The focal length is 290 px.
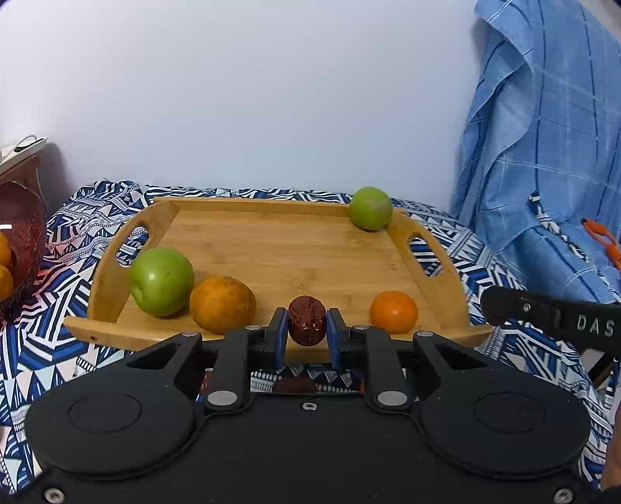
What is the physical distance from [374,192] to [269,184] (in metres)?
0.268

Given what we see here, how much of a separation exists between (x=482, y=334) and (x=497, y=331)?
0.227 feet

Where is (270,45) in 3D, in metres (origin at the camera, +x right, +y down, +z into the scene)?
(-0.070, -0.355, 0.426)

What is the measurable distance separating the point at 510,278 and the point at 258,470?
0.468 meters

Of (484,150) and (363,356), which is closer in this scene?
(363,356)

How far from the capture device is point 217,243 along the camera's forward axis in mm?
328

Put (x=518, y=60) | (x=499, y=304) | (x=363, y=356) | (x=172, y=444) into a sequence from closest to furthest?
(x=172, y=444) < (x=363, y=356) < (x=499, y=304) < (x=518, y=60)

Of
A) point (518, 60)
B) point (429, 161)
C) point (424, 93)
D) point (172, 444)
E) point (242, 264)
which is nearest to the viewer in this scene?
point (172, 444)

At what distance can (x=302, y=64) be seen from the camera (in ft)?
1.485

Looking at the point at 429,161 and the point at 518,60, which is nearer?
the point at 518,60

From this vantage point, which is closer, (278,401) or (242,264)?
(278,401)

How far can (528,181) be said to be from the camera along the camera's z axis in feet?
1.557

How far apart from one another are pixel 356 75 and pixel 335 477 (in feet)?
1.870

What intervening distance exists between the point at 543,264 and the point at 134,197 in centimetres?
73.4

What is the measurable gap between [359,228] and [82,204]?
51.9 centimetres

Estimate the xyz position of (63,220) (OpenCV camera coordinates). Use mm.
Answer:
(-436, -43, 375)

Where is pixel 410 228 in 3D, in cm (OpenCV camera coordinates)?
(13.2, -2.0, 36.4)

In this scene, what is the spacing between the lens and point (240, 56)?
429 mm

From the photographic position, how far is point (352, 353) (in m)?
0.097

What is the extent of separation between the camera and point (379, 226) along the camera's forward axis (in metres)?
0.381

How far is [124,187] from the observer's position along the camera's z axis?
0.497 metres

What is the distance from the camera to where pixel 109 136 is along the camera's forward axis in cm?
46.2

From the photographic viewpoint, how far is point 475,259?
398 millimetres
